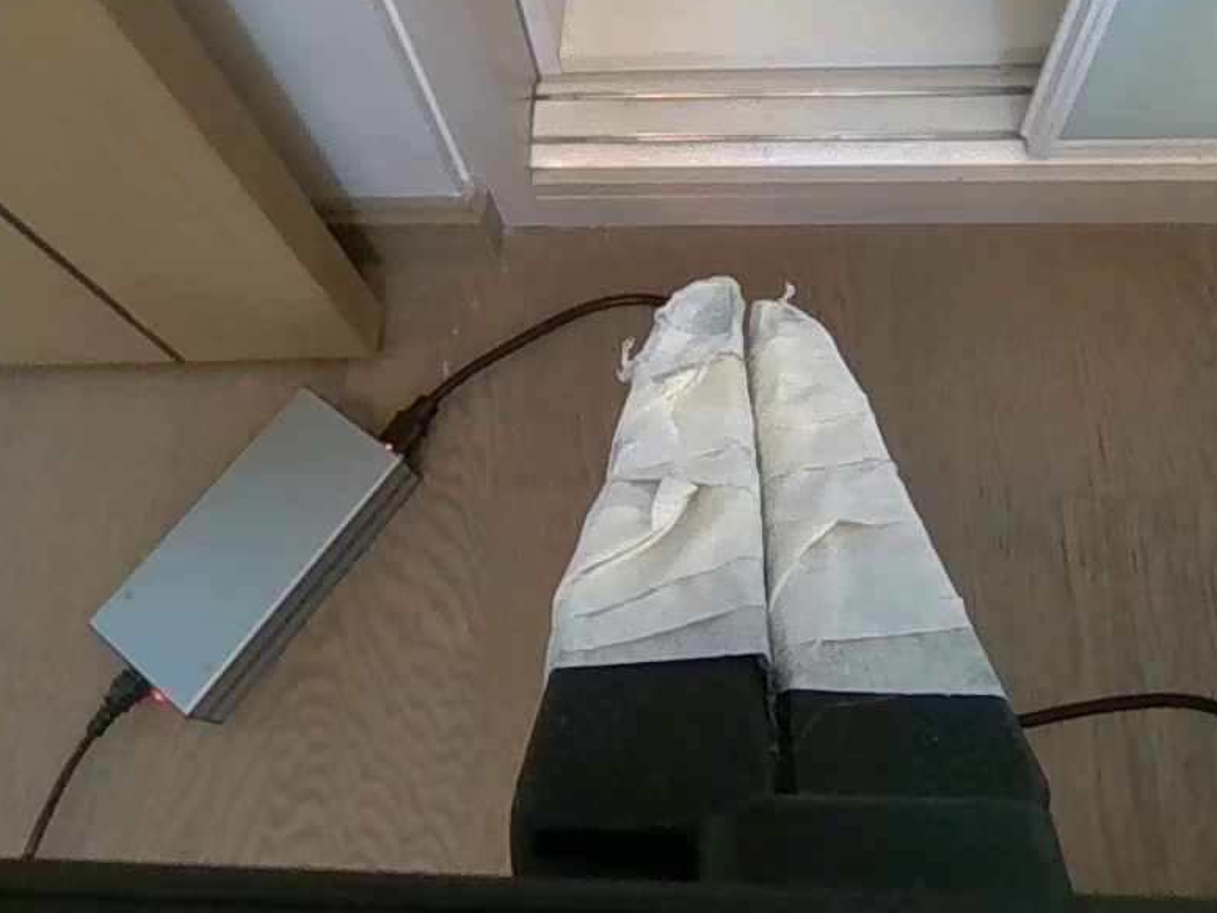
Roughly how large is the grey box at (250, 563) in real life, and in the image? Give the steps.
Physical size ≈ 20.4 cm
Endpoints: (148, 678), (366, 433)
Apparent size = sqrt((366 - 148)^2 + (678 - 433)^2) = 328 px
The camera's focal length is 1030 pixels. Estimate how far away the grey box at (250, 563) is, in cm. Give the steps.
Depth = focal length * physical size / apparent size = 1030 * 20.4 / 328 = 64.1 cm
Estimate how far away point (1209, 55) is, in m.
0.655
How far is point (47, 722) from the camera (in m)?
0.701
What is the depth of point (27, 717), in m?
0.705
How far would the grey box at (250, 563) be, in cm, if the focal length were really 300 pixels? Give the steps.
Depth = focal length * physical size / apparent size = 300 * 20.4 / 328 = 18.7 cm
